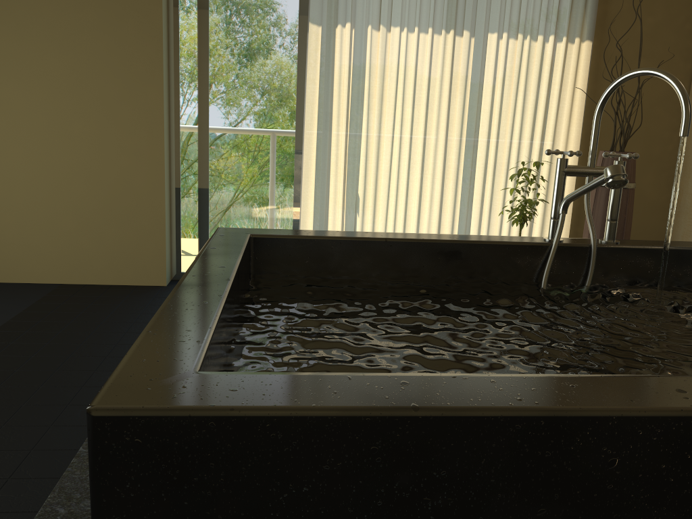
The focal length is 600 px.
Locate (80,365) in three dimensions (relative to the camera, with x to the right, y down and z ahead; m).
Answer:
(-1.11, 0.49, 2.52)

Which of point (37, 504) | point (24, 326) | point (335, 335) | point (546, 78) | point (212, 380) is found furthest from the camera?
point (546, 78)

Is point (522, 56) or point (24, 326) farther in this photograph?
point (522, 56)

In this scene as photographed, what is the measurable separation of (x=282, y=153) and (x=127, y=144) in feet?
3.07

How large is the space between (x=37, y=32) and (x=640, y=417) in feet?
12.3

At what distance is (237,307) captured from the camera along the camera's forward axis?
119cm

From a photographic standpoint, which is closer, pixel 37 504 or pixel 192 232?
pixel 37 504

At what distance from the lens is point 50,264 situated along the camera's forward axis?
12.1ft

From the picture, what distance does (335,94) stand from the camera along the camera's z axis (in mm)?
3604

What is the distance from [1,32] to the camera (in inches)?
134

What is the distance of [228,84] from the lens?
3736 millimetres

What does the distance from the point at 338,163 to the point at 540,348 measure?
2.69 m

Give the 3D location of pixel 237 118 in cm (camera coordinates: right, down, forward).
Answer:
(-68, -83, 378)

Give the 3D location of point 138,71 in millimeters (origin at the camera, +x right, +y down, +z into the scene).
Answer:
(-1215, -1046, 3515)

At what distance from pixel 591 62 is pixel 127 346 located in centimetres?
316

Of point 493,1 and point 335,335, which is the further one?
point 493,1

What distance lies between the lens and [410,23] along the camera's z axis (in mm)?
3550

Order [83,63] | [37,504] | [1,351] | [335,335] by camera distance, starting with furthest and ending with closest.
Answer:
[83,63] > [1,351] > [37,504] > [335,335]

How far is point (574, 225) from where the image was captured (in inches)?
155

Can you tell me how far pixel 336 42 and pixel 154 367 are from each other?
3.17 metres

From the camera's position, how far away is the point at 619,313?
1403mm

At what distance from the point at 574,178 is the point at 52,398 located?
3189 mm

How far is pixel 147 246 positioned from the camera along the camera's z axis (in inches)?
147
